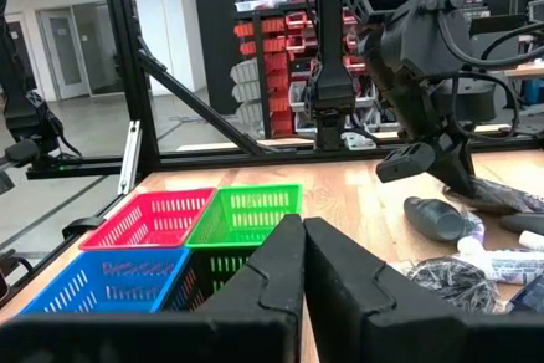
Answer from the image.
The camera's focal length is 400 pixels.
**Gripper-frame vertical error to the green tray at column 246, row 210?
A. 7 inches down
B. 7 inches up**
A

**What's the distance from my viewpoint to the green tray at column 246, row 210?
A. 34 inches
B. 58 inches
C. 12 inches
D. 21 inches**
D

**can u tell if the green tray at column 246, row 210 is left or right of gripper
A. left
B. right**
A

